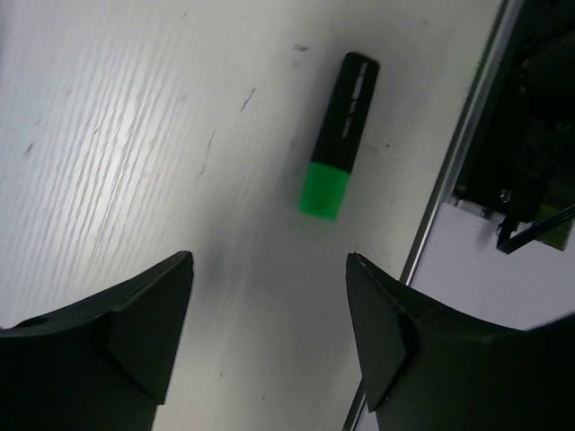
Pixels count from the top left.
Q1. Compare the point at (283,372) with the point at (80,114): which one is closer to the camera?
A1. point at (80,114)

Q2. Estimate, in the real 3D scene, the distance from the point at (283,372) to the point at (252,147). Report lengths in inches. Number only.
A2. 6.0

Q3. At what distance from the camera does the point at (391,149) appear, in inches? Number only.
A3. 9.4

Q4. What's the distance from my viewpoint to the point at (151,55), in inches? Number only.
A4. 7.8

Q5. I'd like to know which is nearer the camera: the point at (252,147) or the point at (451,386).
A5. point at (451,386)

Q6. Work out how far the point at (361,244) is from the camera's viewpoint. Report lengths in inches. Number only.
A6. 9.6

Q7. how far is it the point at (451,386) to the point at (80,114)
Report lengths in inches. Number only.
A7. 8.4

